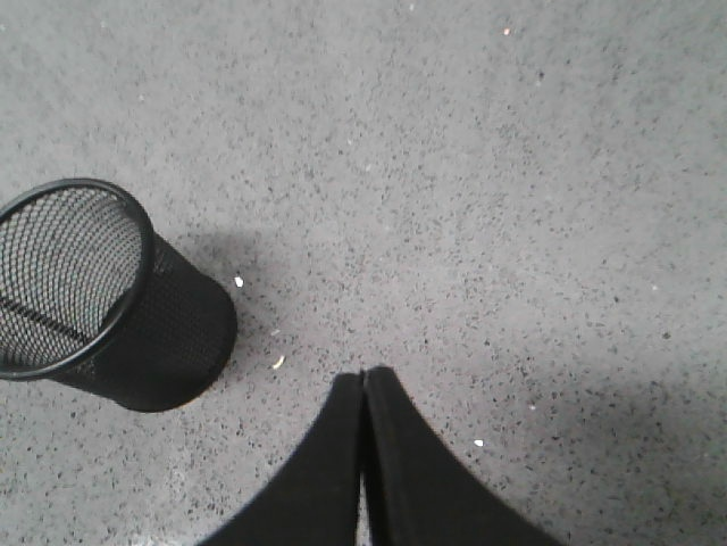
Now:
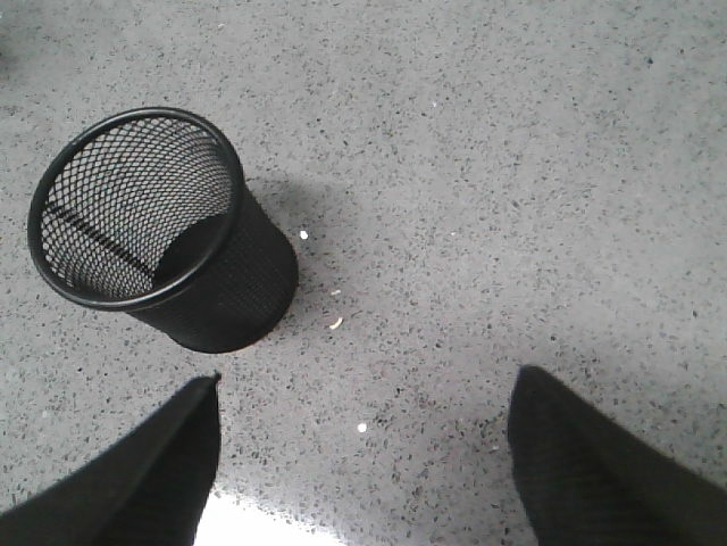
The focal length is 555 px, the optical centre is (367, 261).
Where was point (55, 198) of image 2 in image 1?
out of view
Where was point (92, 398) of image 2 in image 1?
[43, 476]
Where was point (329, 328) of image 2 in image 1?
[273, 368]
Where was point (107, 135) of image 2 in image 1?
[21, 213]
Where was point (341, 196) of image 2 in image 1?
[271, 239]
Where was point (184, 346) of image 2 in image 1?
[131, 409]
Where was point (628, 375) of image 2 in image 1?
[562, 368]
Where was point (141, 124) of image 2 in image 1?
[55, 196]
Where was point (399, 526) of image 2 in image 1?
out of view
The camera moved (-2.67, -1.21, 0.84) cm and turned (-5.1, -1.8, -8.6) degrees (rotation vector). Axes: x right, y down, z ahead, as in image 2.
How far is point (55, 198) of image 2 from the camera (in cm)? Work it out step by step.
In image 1: out of view, so can't triangulate
Estimated depth: about 24.1 cm
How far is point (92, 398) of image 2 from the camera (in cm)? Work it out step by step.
In image 1: (43, 476)
Lens distortion: small
With the camera's turn undone = (43, 476) rotated by (5.1, 1.8, 8.6) degrees = (50, 371)
Parallax in x = 50 - 92 = -42 px
Pixels from centre = 50 - 367 = -317 px
Depth = (focal length * move right - pixels from centre * move ahead) / parallax = (555 * (-2.67) - (-317) * 0.84) / (-42) = (-1481.85 - (-266.28)) / (-42) = -1215.57 / (-42) = 28.9 cm
